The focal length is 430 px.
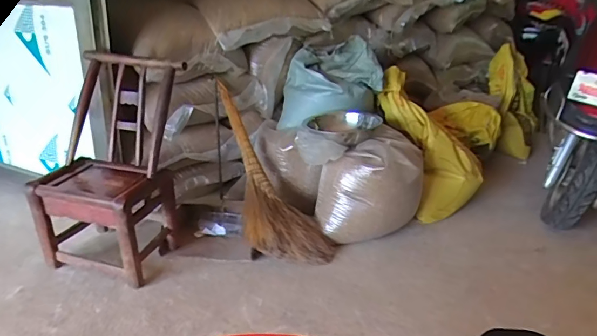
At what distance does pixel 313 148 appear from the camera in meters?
1.478

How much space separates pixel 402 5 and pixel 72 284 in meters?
1.661

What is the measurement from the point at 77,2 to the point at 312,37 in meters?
0.846

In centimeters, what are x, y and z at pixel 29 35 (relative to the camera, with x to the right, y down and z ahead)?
(-95.3, -46.8, 152.5)

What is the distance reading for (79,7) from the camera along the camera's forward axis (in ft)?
4.527

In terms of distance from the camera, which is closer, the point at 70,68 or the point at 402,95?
the point at 70,68

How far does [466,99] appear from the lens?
2.491 metres

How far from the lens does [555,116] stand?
5.495 ft

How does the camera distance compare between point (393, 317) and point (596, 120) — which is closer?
point (393, 317)

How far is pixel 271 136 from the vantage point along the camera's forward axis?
1.704m

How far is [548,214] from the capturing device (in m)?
1.719

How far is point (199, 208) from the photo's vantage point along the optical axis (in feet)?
5.290

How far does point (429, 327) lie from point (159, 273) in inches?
32.54

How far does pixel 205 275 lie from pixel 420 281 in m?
0.692

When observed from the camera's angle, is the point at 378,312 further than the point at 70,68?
No

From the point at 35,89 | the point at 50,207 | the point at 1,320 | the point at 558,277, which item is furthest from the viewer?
the point at 35,89

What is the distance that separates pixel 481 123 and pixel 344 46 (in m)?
0.934

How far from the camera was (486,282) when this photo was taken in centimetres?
138.9

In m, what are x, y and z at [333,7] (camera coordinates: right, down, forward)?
(0.140, -0.644, 1.723)

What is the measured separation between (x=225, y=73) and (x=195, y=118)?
21.9 centimetres

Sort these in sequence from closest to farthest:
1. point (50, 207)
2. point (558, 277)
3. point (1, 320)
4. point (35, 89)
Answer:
point (1, 320), point (50, 207), point (558, 277), point (35, 89)

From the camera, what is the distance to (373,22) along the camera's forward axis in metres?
2.008

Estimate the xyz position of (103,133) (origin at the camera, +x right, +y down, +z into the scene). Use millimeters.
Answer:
(-690, -122, 1525)
